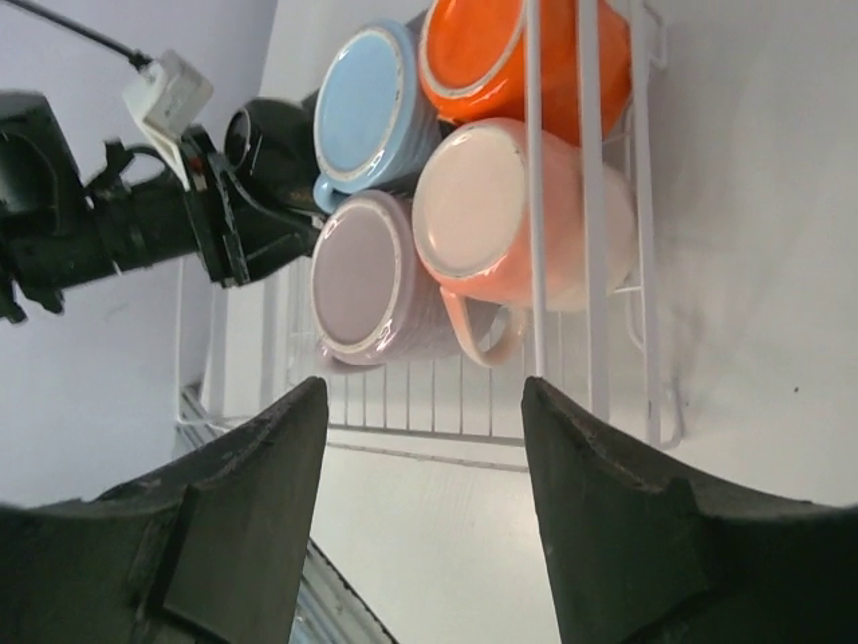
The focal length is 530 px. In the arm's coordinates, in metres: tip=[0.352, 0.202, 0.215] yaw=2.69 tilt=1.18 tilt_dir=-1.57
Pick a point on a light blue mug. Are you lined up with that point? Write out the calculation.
Light blue mug: pixel (377, 130)
Where the gripper would land, going straight down: (603, 376)
Error right in the picture ≈ -0.120 m
Error up in the picture ≈ 0.138 m
Picture right, in the arm's axes = (cos(yaw), sin(yaw)) = (cos(2.69), sin(2.69)) = (-0.900, 0.436)
Picture up, in the arm's axes = (-sin(yaw), cos(yaw)) = (-0.436, -0.900)
Move = error right · picture right + error up · picture up = -0.120 · (-0.900, 0.436) + 0.138 · (-0.436, -0.900) = (0.048, -0.177) m
New position = tip + move = (0.352, 0.202) + (0.048, -0.177) = (0.400, 0.025) m
Length of the move = √(0.048² + (-0.177)²) = 0.183 m
Lined up (within 0.02 m)? 0.183 ≥ 0.02, so no
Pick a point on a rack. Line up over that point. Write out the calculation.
Rack: pixel (453, 401)
Where the gripper would land, going straight down: (603, 376)
Error right in the picture ≈ -0.185 m
Error up in the picture ≈ -0.023 m
Picture right, in the arm's axes = (cos(yaw), sin(yaw)) = (cos(2.69), sin(2.69)) = (-0.900, 0.436)
Picture up, in the arm's axes = (-sin(yaw), cos(yaw)) = (-0.436, -0.900)
Move = error right · picture right + error up · picture up = -0.185 · (-0.900, 0.436) + (-0.023) · (-0.436, -0.900) = (0.177, -0.060) m
New position = tip + move = (0.352, 0.202) + (0.177, -0.060) = (0.529, 0.142) m
Length of the move = √(0.177² + (-0.060)²) = 0.187 m
Lined up to begin with (within 0.02 m)? 0.187 ≥ 0.02, so no
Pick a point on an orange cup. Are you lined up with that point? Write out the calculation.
Orange cup: pixel (472, 43)
Where the gripper would land, going straight down: (603, 376)
Error right in the picture ≈ -0.050 m
Error up in the picture ≈ 0.159 m
Picture right, in the arm's axes = (cos(yaw), sin(yaw)) = (cos(2.69), sin(2.69)) = (-0.900, 0.436)
Picture up, in the arm's axes = (-sin(yaw), cos(yaw)) = (-0.436, -0.900)
Move = error right · picture right + error up · picture up = -0.050 · (-0.900, 0.436) + 0.159 · (-0.436, -0.900) = (-0.024, -0.165) m
New position = tip + move = (0.352, 0.202) + (-0.024, -0.165) = (0.328, 0.037) m
Length of the move = √((-0.024)² + (-0.165)²) = 0.167 m
Lined up (within 0.02 m)? 0.167 ≥ 0.02, so no
